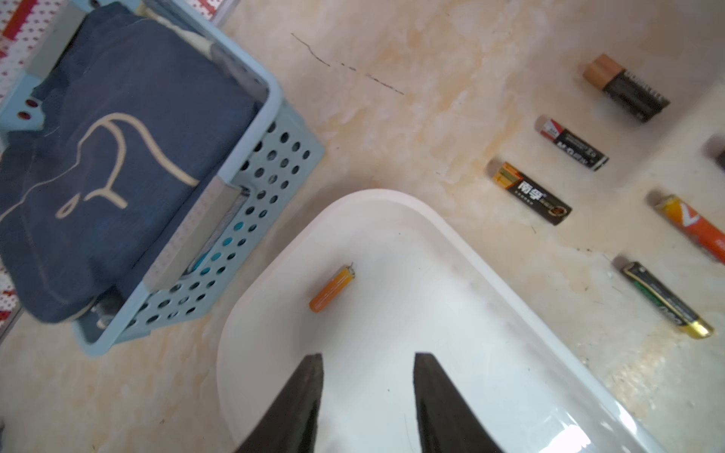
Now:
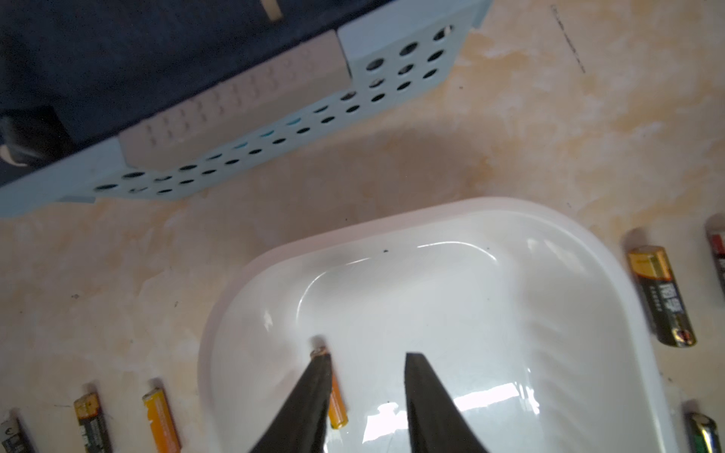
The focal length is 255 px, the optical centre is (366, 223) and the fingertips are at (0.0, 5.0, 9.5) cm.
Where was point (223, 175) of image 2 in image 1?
[222, 283]
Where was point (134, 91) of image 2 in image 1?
[146, 255]
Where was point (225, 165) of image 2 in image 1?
[217, 274]
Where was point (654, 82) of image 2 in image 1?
[447, 72]
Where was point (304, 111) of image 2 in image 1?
[239, 216]
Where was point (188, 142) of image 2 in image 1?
[173, 263]
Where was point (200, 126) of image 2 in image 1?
[175, 252]
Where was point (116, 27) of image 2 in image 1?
[129, 230]
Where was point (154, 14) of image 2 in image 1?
[142, 215]
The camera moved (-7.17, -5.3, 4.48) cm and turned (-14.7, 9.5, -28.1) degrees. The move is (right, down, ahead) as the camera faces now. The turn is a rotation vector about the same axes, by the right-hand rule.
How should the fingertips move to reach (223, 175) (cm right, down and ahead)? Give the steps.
Match in image 1: (222, 283)
Lens distortion: small
Corrected for the turn = (222, 283) rotated by (14.7, -9.5, 28.1) degrees = (163, 127)
Disparity in x = 163 - 223 = -60 px
Pixels from centre = 163 - 366 = -203 px
Depth = (focal length * move right - pixels from centre * move ahead) / disparity = (255 * (-7.17) - (-203) * 4.48) / (-60) = (-1828.35 - (-909.44)) / (-60) = -918.91 / (-60) = 15.3 cm
Right of the camera ≈ -8.6 cm
Down from the camera ≈ -2.7 cm
From the fingertips = (right, down, depth) - fingertips = (-8.6, -2.7, 15.3) - (0.0, 5.0, 9.5) = (-8.6, -7.7, 5.8) cm
Is that point where the fingertips would close? no
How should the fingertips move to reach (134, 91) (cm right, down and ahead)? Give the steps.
Match in image 1: (146, 255)
Lens distortion: small
Corrected for the turn = (146, 255) rotated by (14.7, -9.5, 28.1) degrees = (74, 44)
Disparity in x = 74 - 134 = -60 px
Pixels from centre = 74 - 366 = -292 px
Depth = (focal length * move right - pixels from centre * move ahead) / disparity = (255 * (-7.17) - (-292) * 4.48) / (-60) = (-1828.35 - (-1308.16)) / (-60) = -520.19 / (-60) = 8.7 cm
Right of the camera ≈ -7.9 cm
Down from the camera ≈ -4.2 cm
From the fingertips = (right, down, depth) - fingertips = (-7.9, -4.2, 8.7) - (0.0, 5.0, 9.5) = (-7.9, -9.2, -0.8) cm
Is that point where the fingertips would close? no
